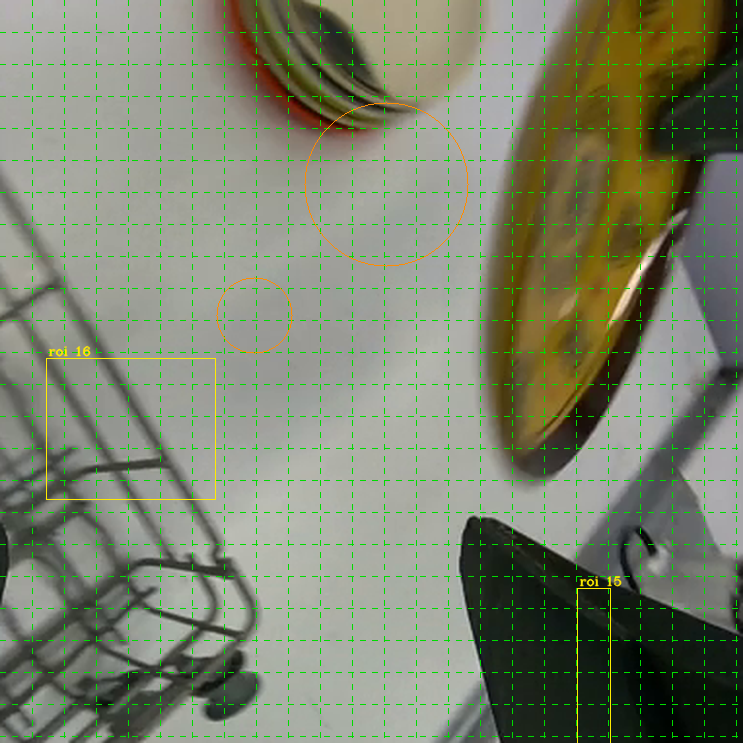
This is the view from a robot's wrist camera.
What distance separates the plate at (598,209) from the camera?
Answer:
Approx. 21.3 centimetres
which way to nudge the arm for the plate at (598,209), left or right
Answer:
Right
